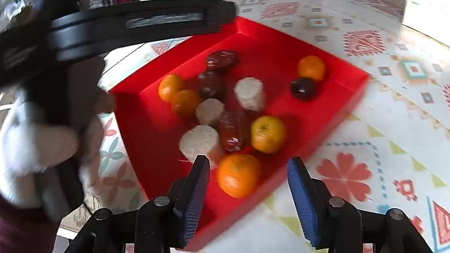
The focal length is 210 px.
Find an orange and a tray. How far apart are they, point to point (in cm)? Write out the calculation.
Orange: pixel (239, 175), depth ≈ 14.9 cm
Tray: pixel (332, 89), depth ≈ 22.5 cm
Gap in the image plane ≈ 12.5 cm
Depth gap = 22.5 − 14.9 = 7.6 cm
Straight-line distance = √(gap in the image plane² + depth gap²) = √(12.5² + 7.6²) = 14.6 cm
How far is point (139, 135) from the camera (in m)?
0.23
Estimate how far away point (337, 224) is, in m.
0.06
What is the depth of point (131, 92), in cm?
27.1
